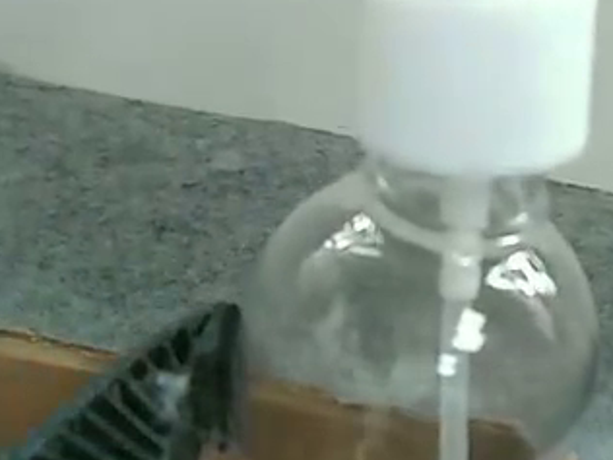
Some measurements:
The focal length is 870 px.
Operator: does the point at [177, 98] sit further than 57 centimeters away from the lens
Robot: No
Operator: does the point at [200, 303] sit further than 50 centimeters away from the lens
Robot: No
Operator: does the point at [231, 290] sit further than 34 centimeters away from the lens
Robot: No
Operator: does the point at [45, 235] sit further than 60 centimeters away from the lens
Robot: No
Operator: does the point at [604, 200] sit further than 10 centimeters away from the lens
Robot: Yes
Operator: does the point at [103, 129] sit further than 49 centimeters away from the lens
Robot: No
